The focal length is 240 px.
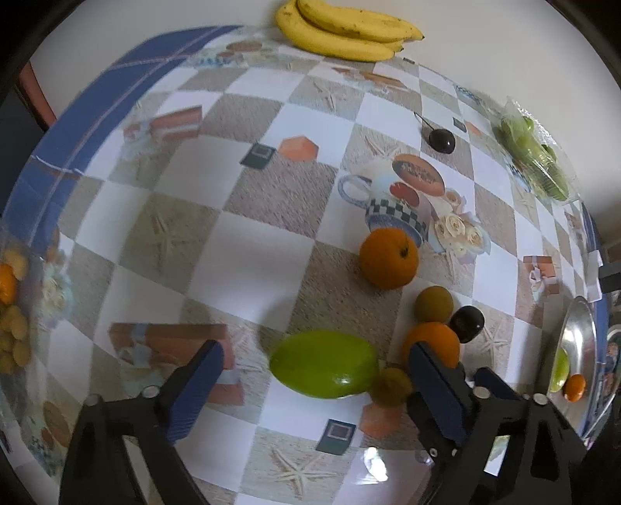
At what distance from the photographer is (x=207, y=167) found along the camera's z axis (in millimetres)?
154

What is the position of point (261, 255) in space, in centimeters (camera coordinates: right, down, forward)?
(-3.3, -1.1, 14.6)

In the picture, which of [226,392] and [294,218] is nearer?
[226,392]

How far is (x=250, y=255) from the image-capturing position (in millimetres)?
144

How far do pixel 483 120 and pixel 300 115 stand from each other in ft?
0.942

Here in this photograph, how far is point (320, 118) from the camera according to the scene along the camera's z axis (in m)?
0.178

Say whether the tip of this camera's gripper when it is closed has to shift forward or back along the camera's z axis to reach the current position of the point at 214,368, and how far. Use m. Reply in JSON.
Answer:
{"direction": "back", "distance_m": 0.039}

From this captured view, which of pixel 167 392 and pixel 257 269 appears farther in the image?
pixel 257 269

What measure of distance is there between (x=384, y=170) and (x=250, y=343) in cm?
16.1

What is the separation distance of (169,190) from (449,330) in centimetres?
21.2

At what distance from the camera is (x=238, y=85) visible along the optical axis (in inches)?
7.04

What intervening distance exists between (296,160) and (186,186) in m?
0.084

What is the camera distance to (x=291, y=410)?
0.126 metres

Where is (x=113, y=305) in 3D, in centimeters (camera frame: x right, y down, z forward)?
(-14.1, 2.3, 12.2)

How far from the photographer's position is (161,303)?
0.129 metres

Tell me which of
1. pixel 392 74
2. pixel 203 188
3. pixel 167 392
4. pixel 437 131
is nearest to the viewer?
pixel 167 392

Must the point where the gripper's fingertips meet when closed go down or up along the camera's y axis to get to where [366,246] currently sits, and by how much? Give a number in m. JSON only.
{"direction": "up", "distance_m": 0.050}

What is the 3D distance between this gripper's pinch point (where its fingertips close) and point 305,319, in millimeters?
14

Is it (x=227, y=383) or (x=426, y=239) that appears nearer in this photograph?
(x=227, y=383)

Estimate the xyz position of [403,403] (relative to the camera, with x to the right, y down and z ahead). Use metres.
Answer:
(0.052, 0.077, 0.120)

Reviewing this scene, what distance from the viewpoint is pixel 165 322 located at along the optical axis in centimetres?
12.7

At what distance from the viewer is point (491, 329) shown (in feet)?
0.518

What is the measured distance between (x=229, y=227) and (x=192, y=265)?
35 mm

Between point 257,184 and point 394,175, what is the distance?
107 mm

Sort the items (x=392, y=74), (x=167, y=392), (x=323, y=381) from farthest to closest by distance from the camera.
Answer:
(x=392, y=74) → (x=323, y=381) → (x=167, y=392)

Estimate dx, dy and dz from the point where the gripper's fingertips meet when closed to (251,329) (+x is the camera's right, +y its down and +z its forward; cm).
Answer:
(-3.7, -0.2, 0.4)

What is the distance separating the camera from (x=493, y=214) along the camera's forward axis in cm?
18.5
